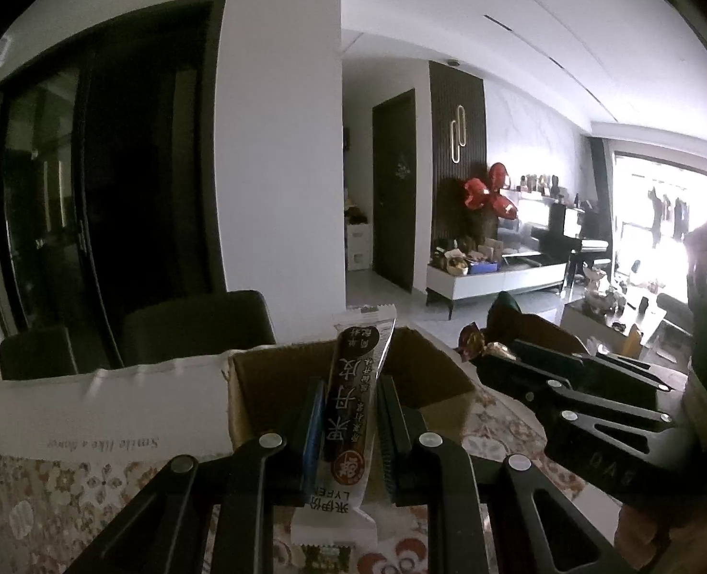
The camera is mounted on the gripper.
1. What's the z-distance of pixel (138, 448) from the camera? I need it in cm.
Somewhere near 31.1 cm.
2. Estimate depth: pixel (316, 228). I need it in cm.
Roughly 137.7 cm from the viewpoint.
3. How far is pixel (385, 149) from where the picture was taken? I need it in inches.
The camera is 122.0 in from pixel (385, 149).
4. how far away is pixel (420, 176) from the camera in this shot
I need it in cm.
253.0 cm or so.
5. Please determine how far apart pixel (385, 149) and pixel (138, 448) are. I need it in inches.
Approximately 133.8 in.
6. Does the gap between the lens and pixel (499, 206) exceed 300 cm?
No.
